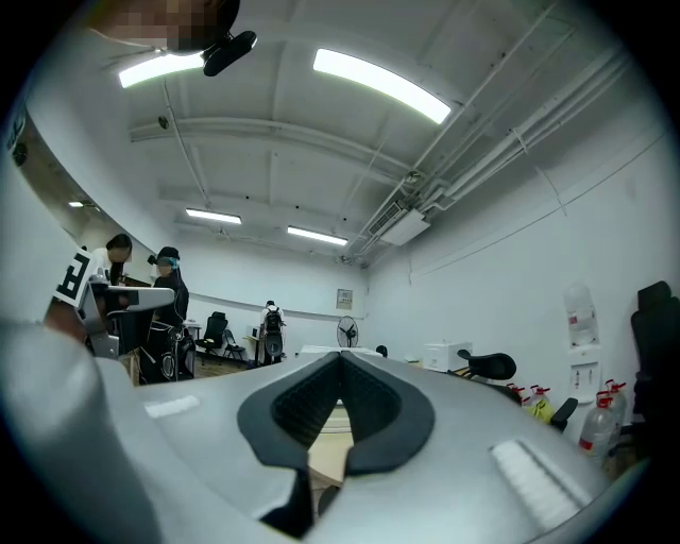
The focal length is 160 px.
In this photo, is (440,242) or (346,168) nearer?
(346,168)

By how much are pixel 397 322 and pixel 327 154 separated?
3.451 m

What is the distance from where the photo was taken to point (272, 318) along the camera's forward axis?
2.936m

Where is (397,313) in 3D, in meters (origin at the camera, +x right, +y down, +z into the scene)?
(1.323, 0.981, 3.362)

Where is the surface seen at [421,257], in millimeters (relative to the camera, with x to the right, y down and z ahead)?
(1664, -250, 2988)

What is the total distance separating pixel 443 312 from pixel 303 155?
3.293 meters

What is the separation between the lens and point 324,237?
10.656ft

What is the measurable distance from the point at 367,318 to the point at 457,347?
11.553 feet

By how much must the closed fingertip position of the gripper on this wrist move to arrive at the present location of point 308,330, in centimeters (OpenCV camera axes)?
(-81.7, 162.9, 408.6)

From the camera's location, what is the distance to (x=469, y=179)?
154.2cm

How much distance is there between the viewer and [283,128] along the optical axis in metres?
1.715

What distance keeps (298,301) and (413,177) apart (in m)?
3.837

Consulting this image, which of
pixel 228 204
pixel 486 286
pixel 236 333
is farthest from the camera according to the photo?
pixel 236 333

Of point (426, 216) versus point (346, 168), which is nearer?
point (346, 168)

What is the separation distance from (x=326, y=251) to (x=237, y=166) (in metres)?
3.025

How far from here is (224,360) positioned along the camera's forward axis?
3094 millimetres

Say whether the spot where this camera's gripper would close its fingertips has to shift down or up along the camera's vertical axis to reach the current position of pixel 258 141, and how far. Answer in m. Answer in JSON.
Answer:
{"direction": "up", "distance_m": 1.940}

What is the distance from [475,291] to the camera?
1.802 meters

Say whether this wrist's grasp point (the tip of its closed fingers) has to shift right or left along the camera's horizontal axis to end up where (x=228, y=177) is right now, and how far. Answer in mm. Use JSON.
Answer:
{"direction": "left", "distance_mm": 2141}

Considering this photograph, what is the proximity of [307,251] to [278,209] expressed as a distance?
1524 mm

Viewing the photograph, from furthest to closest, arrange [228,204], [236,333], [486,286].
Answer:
[236,333], [228,204], [486,286]

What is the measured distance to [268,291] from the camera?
405.4 cm

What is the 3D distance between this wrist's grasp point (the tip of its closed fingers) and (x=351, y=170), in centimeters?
270.0

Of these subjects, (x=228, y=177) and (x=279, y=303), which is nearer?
(x=228, y=177)

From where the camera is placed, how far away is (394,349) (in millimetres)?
3177

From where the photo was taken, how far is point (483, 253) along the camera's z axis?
5.729 feet

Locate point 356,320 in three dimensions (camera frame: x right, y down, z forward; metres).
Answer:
(0.542, 1.525, 4.679)
